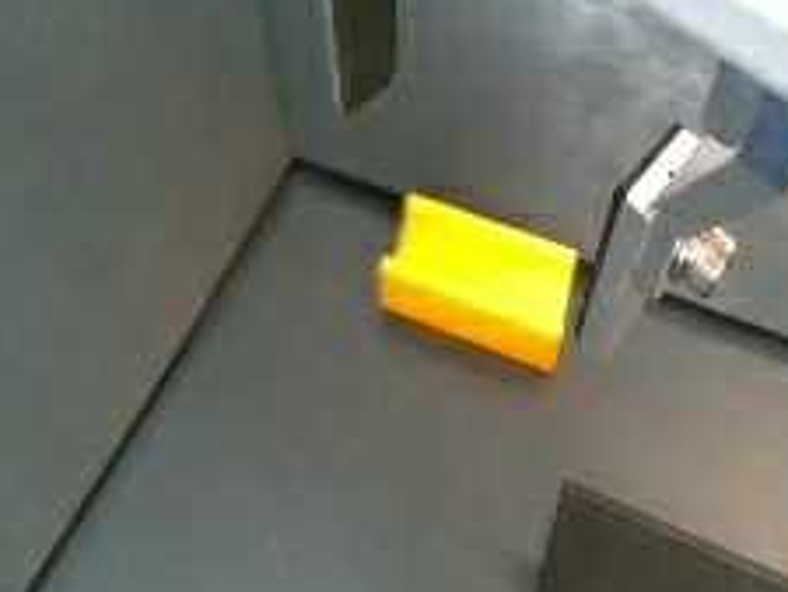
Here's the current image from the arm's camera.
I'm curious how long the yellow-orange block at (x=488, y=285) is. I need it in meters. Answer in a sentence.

The maximum extent of the yellow-orange block at (x=488, y=285) is roughly 0.100 meters.

